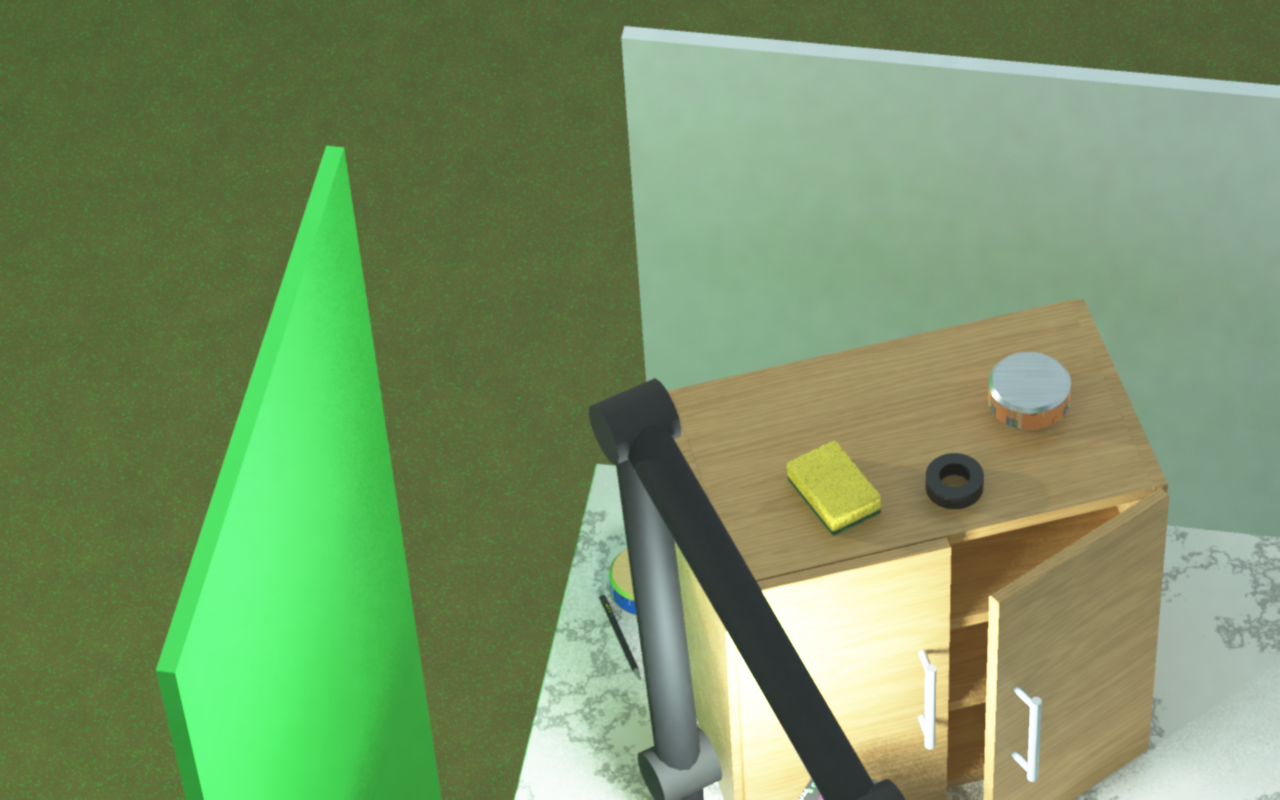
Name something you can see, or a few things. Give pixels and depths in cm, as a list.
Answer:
- can (1029, 391): 407.0 cm

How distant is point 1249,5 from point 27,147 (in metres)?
1.968

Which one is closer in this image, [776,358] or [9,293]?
[776,358]

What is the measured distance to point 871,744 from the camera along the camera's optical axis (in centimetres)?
420.6

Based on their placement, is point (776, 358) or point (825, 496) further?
point (776, 358)

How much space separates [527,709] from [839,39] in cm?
140.1

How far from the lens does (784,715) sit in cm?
366.8

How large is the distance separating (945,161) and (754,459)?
70.7 cm

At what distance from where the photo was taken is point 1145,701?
4271mm

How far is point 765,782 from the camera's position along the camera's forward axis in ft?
13.805

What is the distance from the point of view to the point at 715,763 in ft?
13.615

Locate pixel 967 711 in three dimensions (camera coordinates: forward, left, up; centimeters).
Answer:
(437.9, -36.4, -34.6)

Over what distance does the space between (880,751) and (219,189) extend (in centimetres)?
227.1

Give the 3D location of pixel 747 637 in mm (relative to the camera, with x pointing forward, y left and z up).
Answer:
(3695, -101, -223)

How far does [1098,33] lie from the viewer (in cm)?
630.7

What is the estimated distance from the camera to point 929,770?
426.9 centimetres

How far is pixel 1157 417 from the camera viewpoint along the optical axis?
16.135 feet

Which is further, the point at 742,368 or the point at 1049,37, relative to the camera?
the point at 1049,37
